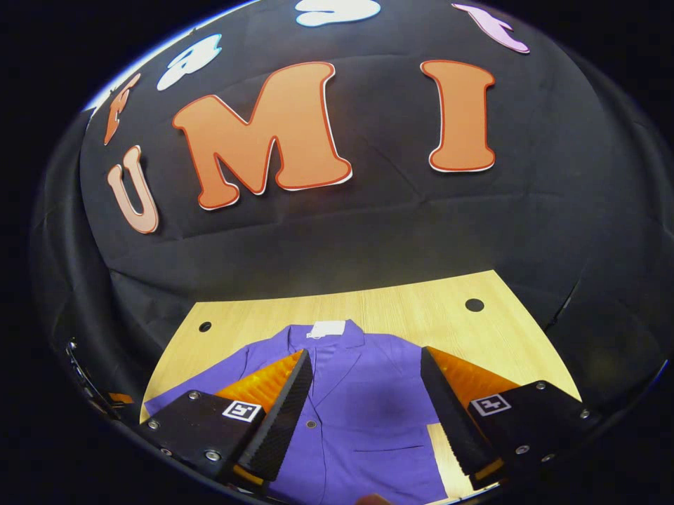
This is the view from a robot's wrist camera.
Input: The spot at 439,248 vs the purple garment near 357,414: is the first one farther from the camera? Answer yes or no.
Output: yes
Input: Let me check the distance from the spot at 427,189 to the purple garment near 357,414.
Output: 517 millimetres
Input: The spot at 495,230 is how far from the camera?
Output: 493 millimetres
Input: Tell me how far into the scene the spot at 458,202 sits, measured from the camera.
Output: 442 millimetres
